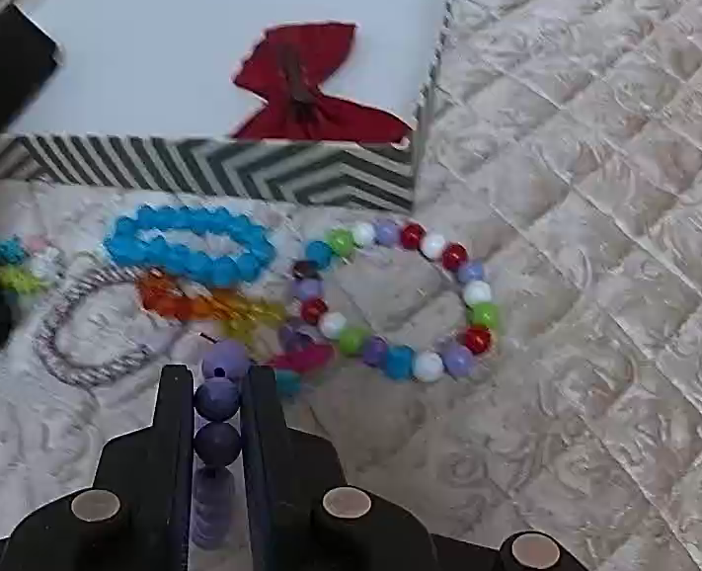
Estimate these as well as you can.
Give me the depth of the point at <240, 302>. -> approximately 21.2 cm
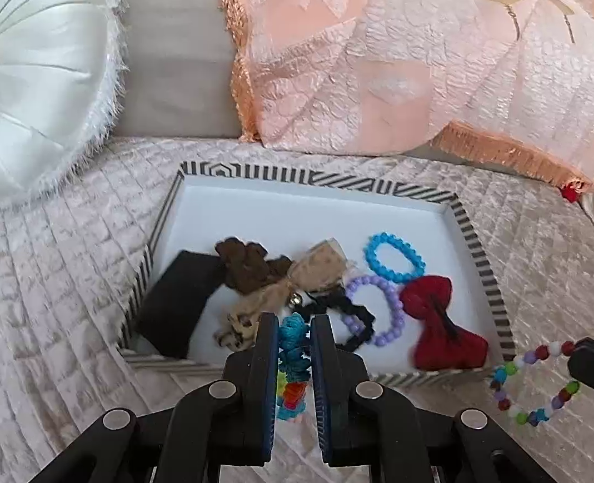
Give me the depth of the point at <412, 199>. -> approximately 40.0 cm
